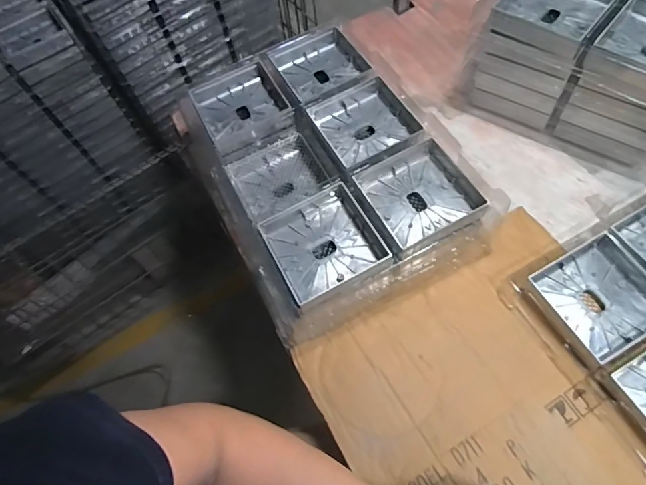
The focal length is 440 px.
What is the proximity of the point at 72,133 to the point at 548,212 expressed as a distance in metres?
1.123

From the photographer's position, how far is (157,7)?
103.3 centimetres

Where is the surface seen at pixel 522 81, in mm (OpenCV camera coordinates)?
(321, -259, 708)

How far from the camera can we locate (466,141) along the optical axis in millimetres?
764

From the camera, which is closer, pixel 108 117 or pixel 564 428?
pixel 564 428

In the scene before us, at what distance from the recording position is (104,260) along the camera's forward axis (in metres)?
1.260

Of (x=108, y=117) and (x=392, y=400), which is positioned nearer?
(x=392, y=400)

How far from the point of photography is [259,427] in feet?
1.305

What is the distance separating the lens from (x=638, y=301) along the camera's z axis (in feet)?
1.953

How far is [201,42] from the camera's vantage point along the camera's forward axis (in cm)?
117.5

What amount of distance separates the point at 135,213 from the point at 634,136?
1.132 meters

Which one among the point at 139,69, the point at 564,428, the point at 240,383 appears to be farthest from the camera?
the point at 240,383

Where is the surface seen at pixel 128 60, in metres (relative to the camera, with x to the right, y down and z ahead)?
(-0.478, -0.446, 1.078)

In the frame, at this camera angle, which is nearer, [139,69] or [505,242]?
[505,242]

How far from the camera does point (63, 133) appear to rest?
1121 millimetres

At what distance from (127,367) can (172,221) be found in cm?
53.9

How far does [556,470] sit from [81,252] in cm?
118.3

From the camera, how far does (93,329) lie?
1.486m

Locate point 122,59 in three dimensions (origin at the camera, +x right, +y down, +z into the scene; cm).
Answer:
(-48.8, -44.4, 106.8)

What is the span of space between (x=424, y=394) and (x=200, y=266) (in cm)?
104.4

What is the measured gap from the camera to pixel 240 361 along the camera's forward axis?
143.0 centimetres

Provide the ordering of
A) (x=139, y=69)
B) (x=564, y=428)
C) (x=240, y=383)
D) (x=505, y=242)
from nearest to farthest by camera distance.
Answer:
(x=564, y=428)
(x=505, y=242)
(x=139, y=69)
(x=240, y=383)

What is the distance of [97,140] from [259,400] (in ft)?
2.916
